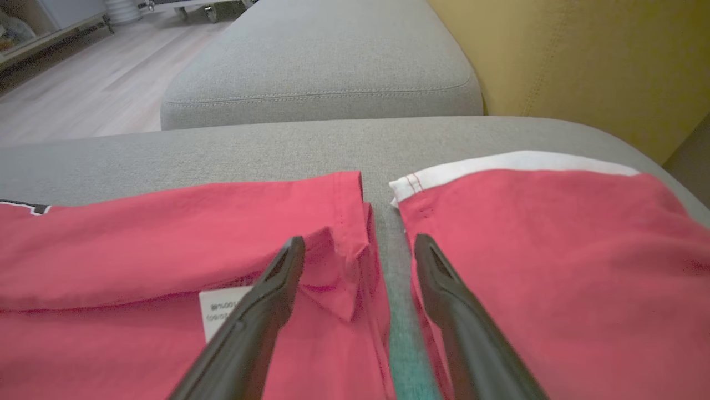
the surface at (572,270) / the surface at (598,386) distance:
1.6in
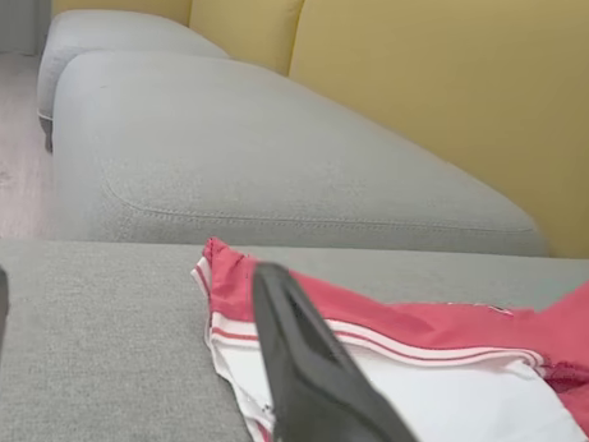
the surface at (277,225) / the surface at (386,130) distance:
18.5in
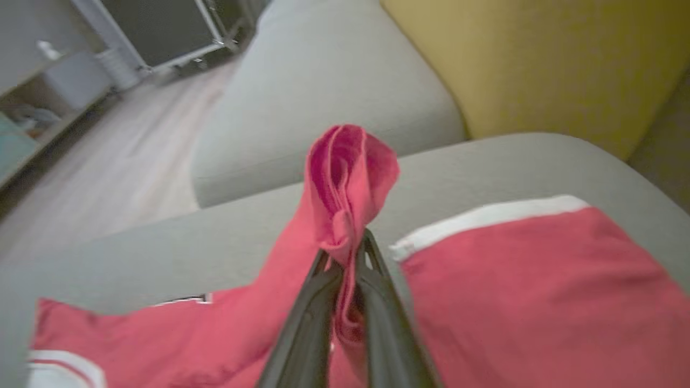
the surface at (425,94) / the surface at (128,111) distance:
99.7in
